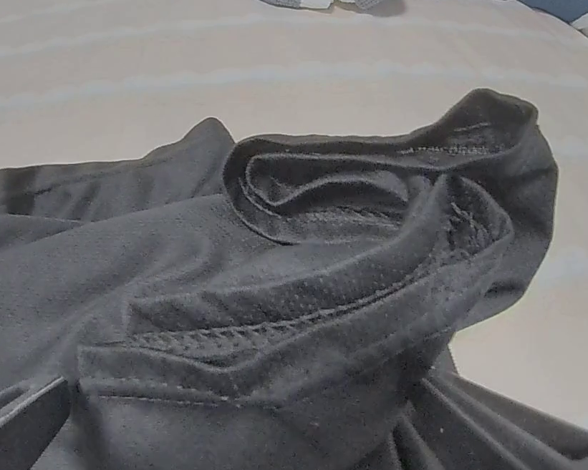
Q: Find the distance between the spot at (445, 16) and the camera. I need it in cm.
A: 29.9
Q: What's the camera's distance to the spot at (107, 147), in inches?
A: 7.0
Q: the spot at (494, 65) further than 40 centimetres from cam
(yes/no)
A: no
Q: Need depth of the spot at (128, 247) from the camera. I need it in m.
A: 0.120
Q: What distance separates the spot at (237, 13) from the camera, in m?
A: 0.268
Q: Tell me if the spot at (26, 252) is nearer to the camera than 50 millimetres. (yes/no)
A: no
